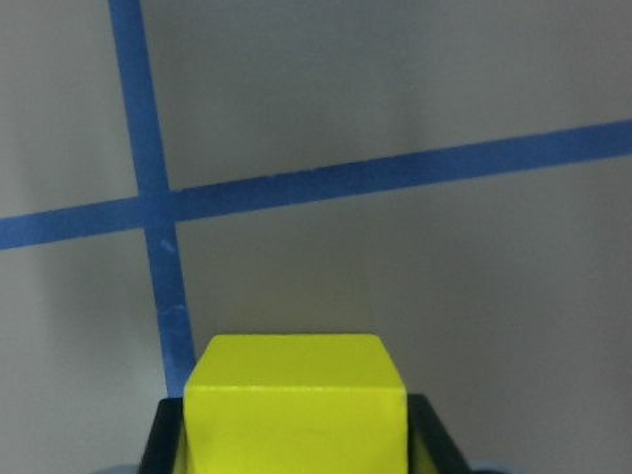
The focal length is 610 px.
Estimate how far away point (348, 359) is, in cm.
15.5
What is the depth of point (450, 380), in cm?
18.2
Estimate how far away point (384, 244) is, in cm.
18.2
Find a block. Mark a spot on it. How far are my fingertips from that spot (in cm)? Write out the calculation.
Where the fingertips would meet: at (291, 429), depth ≈ 16.0 cm
Block: at (297, 418), depth ≈ 13.3 cm
Forward = object depth - fingertip depth = 13.3 - 16.0 = -2.7 cm
Right of the fingertips ≈ -0.1 cm
Down from the fingertips ≈ -1.2 cm
Distance = sqrt(forward^2 + right^2 + down^2) = sqrt((-2.7)^2 + (-0.1)^2 + (-1.2)^2) = 3.0 cm
